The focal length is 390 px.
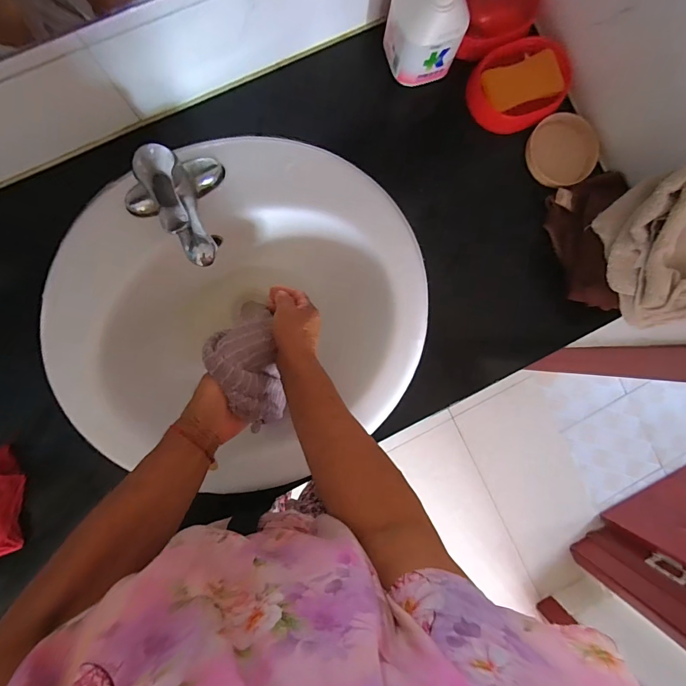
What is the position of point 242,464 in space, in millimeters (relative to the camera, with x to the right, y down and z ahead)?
(-144, 175, 552)

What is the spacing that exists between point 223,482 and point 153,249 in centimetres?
32.7

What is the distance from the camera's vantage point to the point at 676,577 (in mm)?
1036

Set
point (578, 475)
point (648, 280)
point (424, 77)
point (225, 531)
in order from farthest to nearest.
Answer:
point (578, 475) > point (424, 77) > point (648, 280) > point (225, 531)

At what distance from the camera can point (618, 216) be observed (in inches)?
18.42

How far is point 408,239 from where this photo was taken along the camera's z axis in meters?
0.527

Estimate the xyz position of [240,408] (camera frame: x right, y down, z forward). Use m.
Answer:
(-0.114, 0.074, 0.431)

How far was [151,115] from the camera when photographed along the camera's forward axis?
0.512m

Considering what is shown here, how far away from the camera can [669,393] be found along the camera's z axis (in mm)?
1430

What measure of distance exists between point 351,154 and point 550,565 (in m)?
1.506

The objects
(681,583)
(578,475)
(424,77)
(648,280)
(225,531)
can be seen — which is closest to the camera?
(225,531)

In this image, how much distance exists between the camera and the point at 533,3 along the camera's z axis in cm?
52.3

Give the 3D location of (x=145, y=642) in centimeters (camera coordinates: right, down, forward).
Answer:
(-11.0, 16.8, 21.4)

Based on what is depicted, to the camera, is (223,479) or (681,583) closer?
(223,479)

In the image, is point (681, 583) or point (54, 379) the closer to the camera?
point (54, 379)

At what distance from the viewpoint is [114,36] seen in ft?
1.312

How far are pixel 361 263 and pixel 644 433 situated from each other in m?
1.493

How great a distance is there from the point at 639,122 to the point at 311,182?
0.445 metres

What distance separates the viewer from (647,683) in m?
1.077

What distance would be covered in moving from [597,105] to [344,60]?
366 mm

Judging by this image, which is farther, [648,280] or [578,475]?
[578,475]

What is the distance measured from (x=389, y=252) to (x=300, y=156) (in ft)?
0.548

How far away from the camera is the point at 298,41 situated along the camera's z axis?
518mm
